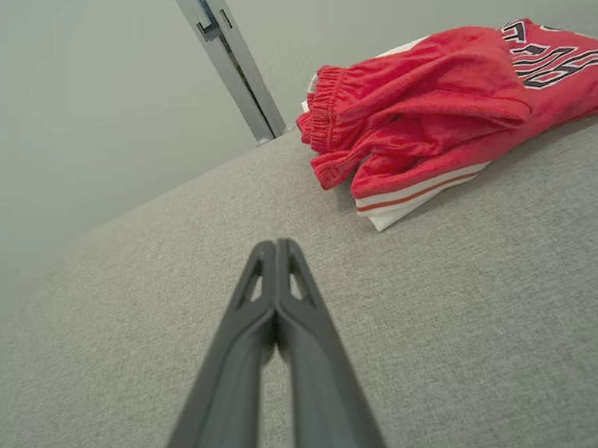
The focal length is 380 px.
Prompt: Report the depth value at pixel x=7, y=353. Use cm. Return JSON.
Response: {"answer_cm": 36}

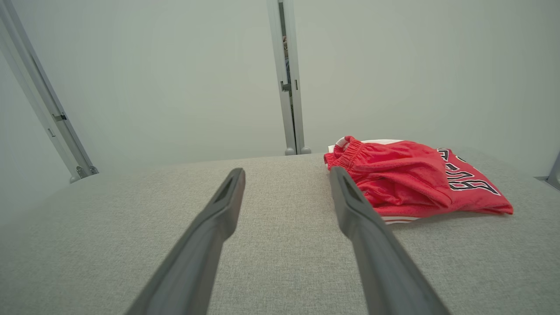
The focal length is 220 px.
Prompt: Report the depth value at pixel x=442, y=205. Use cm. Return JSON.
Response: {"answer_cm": 24}

